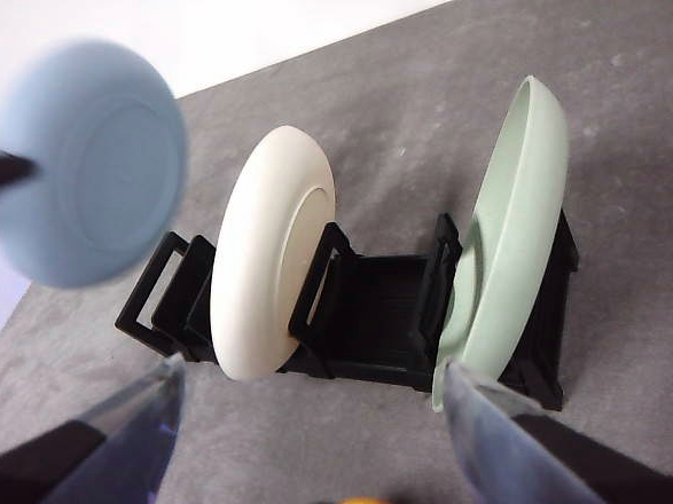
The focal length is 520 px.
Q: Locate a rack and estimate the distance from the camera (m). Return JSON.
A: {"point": [364, 321], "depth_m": 0.451}
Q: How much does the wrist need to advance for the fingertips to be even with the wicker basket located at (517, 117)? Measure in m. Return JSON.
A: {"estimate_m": null}
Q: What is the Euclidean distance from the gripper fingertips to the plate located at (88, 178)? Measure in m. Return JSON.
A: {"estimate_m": 0.240}
